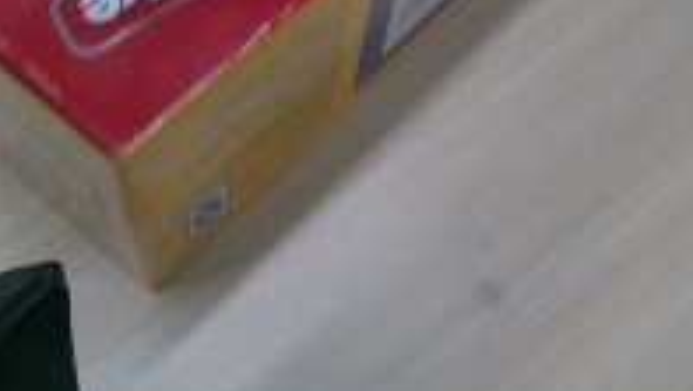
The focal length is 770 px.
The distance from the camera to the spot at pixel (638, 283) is 16.6 cm.
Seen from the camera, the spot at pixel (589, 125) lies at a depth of 18.4 cm.
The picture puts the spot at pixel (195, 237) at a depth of 15.3 cm.
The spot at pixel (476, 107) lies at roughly 18.4 cm from the camera.
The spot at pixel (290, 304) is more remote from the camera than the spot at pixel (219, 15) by 2.8 cm.
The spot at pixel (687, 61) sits 19.6 cm from the camera.
